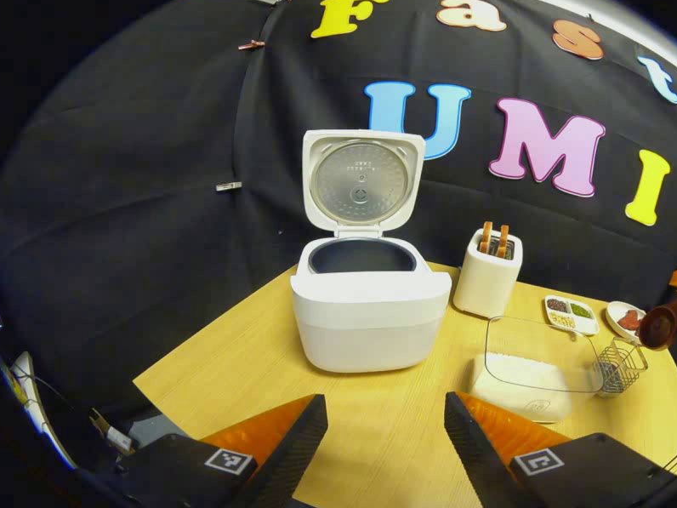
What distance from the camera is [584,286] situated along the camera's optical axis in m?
0.615

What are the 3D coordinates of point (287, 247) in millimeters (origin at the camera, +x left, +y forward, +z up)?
(202, 1054, 32)

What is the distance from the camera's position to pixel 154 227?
29.71 inches

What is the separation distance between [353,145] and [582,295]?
87.8cm

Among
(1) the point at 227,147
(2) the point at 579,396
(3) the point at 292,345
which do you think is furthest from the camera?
(1) the point at 227,147

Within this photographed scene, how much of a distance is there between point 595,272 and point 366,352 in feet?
2.699

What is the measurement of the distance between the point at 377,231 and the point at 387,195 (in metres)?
0.095

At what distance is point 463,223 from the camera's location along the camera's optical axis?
2.488 feet

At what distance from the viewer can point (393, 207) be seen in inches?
22.40

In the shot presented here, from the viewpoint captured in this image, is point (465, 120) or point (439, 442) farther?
point (465, 120)

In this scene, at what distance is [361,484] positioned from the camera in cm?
21.8

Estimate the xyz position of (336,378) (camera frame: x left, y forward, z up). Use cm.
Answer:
(1.0, 40.5, -22.9)

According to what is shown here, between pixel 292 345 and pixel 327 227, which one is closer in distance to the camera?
pixel 292 345

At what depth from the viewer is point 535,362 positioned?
0.365 metres

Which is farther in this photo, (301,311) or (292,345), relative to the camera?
(292,345)

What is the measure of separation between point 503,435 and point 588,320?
691 millimetres

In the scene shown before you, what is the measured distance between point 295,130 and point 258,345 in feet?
2.535

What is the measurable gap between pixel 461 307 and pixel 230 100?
109.0cm

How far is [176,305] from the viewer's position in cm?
86.5

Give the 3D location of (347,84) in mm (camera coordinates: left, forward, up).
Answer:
(0, 748, 644)

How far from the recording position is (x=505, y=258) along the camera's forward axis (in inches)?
19.91

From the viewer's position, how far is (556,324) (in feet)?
1.520

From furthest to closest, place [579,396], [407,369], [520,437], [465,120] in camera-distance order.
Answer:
[465,120] > [407,369] > [579,396] > [520,437]
